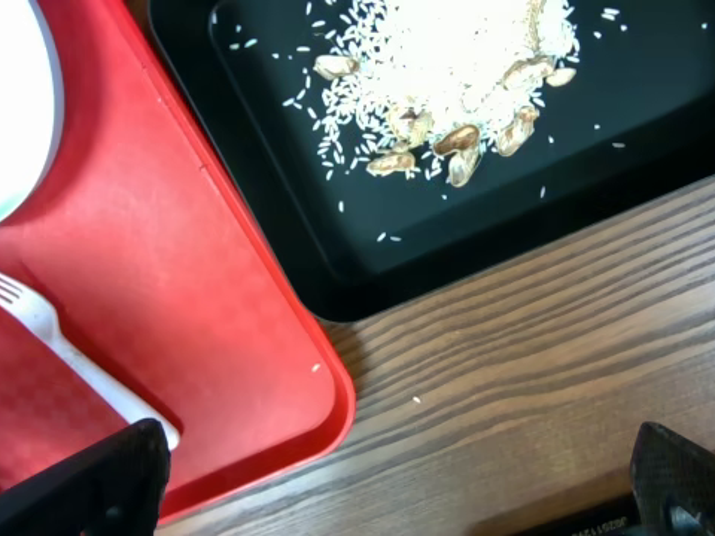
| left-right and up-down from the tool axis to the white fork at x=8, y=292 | left by 247 mm; down by 68 mm |
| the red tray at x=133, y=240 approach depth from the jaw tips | 196 mm |
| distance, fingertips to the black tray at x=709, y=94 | 251 mm |
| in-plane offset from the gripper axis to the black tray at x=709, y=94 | right by 158 mm; up by 50 mm |
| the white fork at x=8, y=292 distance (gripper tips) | 320 mm |
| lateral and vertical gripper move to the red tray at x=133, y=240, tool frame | left by 161 mm; down by 34 mm |
